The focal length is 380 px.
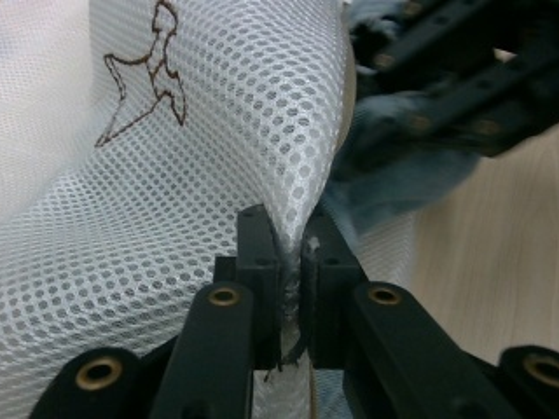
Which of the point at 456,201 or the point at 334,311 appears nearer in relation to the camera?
the point at 334,311

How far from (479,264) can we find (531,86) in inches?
5.71

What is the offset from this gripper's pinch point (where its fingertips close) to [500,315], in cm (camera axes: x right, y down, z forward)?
(13.2, 5.6, 12.5)

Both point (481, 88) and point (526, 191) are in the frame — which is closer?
point (481, 88)

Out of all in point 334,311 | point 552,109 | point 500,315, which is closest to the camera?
point 334,311

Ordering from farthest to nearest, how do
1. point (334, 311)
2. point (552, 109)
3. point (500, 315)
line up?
point (500, 315)
point (552, 109)
point (334, 311)

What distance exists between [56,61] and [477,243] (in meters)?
0.370

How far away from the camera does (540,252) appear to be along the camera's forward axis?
0.267 m

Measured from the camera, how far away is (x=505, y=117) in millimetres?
146

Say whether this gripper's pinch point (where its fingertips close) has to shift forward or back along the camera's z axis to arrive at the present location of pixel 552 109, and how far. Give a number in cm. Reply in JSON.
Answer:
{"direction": "forward", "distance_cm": 2.6}

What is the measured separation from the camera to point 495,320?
0.777 ft

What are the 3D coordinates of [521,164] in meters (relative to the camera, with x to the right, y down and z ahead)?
(0.188, -0.035, 0.310)

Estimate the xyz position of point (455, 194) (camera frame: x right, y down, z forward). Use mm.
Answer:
(127, -11, 286)

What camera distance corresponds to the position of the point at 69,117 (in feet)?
0.946

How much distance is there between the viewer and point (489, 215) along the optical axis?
0.279m

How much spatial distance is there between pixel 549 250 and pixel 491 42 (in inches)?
6.65

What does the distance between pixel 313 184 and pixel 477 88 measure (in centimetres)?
9.3

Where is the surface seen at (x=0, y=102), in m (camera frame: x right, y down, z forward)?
(-0.226, -0.087, 0.289)

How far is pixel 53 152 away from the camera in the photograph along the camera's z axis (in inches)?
10.61

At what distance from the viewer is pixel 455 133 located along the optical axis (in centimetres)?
15.3

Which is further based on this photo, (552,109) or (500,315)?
(500,315)

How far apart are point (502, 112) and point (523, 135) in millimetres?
11

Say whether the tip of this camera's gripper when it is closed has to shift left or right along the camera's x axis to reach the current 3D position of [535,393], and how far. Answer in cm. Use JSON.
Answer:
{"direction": "right", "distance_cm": 3.6}

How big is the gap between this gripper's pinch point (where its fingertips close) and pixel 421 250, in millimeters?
171

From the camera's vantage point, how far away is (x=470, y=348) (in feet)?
0.739

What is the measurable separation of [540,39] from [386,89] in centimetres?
5.6

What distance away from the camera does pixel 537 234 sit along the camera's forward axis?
27.5 centimetres
